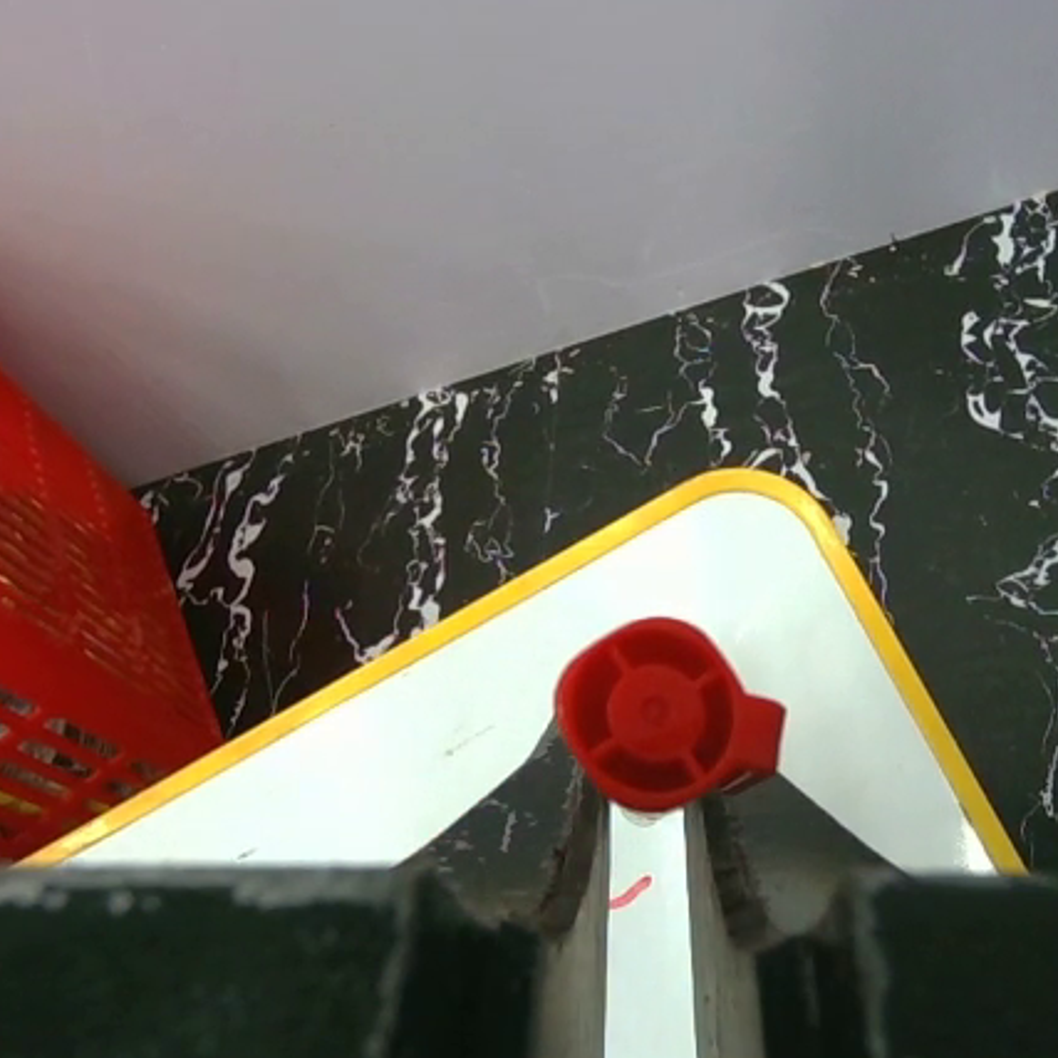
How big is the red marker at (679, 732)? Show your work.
Actual size ≈ 1.7 cm
Endpoints: (612, 632), (716, 788)
Apparent size = √((716 - 612)² + (788 - 632)²) = 187 px
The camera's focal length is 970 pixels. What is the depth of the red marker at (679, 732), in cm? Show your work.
Distance = focal length · actual size / apparent size = 970 · 1.7 / 187 = 8.8 cm
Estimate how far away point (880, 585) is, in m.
0.425
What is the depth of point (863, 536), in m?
0.442
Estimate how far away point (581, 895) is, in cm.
8.0
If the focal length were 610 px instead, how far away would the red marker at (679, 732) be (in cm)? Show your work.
Distance = focal length · actual size / apparent size = 610 · 1.7 / 187 = 5.5 cm
